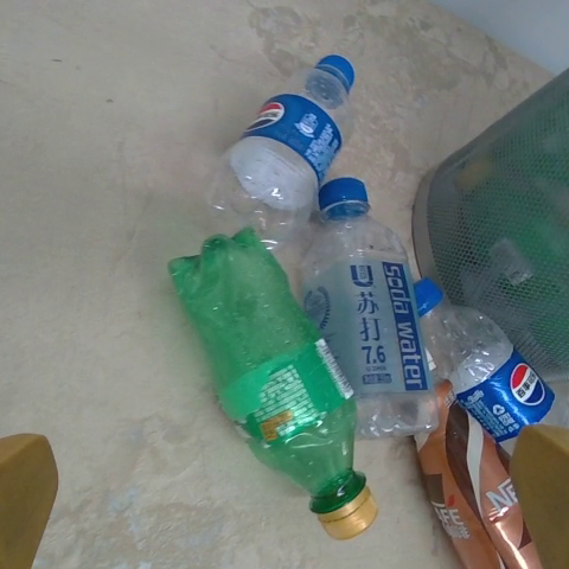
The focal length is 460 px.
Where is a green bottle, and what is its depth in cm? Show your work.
Position in the image: (283, 390)
Edges: (201, 248), (362, 530)
Apparent span = sqrt((362 - 201)**2 + (530 - 248)**2) = 325 px
Actual span ~ 15.8 cm
Depth = focal length * actual span / apparent span = 460 * 15.8 / 325 = 22.4 cm
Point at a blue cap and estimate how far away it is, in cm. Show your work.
Position in the image: (336, 62)
Edges: (324, 57), (353, 80)
Apparent span = sqrt((353 - 324)**2 + (80 - 57)**2) = 37 px
Actual span ~ 2.6 cm
Depth = focal length * actual span / apparent span = 460 * 2.6 / 37 = 32.3 cm
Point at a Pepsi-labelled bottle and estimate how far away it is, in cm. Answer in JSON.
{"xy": [499, 390], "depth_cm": 29.1}
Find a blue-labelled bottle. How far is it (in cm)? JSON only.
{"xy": [355, 269], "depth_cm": 26.1}
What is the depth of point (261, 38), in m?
0.356
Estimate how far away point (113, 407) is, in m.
0.226
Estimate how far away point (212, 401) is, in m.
0.252
